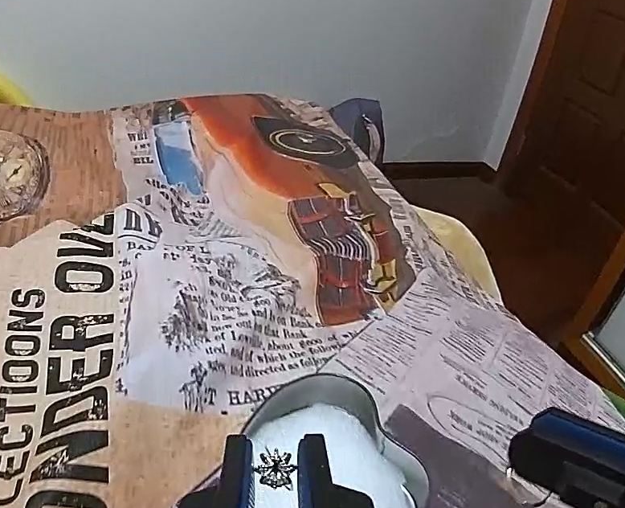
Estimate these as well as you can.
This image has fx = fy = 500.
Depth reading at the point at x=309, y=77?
Estimated at 155.1 cm.
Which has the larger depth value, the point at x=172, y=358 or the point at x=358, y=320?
The point at x=358, y=320 is more distant.
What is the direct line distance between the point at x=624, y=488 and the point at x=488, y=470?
I'd say 15.5 cm.
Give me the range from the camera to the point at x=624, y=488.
I'd estimate 11.0 cm.
